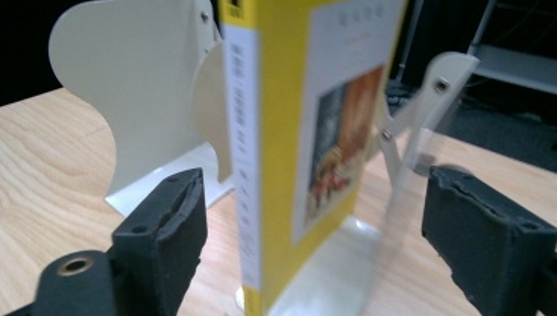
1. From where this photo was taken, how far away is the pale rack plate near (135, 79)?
30.6 centimetres
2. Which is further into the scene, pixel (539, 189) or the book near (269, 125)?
pixel (539, 189)
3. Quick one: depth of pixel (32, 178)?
34.9 centimetres
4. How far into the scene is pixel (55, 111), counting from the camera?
45.9 centimetres
